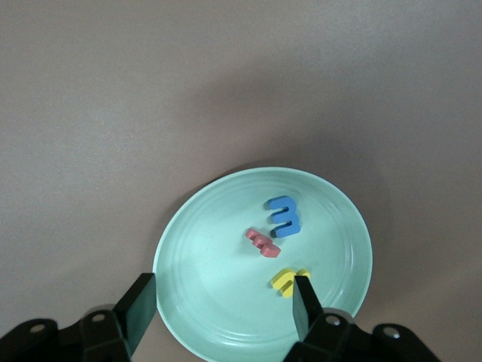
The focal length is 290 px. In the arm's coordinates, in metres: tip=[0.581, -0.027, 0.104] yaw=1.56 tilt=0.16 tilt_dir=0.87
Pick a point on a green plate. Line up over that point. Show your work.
Green plate: pixel (218, 226)
Spot straight below the gripper: (217, 230)
Offset right in the picture ≈ 0.001 m
Offset up in the picture ≈ 0.003 m
Picture right, in the arm's axes = (cos(yaw), sin(yaw)) = (cos(1.56), sin(1.56)) = (0.011, 1.000)
Picture up, in the arm's axes = (-sin(yaw), cos(yaw)) = (-1.000, 0.011)
Move = offset right × picture right + offset up × picture up = 0.001 × (0.011, 1.000) + 0.003 × (-1.000, 0.011) = (-0.003, 0.001) m
New position = tip + move = (0.581, -0.027) + (-0.003, 0.001) = (0.578, -0.026) m
Distance to move = √((-0.003)² + 0.001²) = 0.003 m
Lined up before the move (within 0.02 m)? 0.003 < 0.02, so yes
